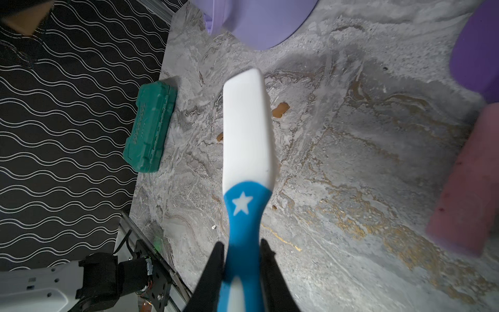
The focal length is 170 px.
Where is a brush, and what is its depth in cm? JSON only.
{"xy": [247, 121], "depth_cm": 11.7}
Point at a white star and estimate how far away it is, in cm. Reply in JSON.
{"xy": [242, 202], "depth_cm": 9.3}
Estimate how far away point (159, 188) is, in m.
0.480
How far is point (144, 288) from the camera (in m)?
0.397
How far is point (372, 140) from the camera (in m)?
0.180
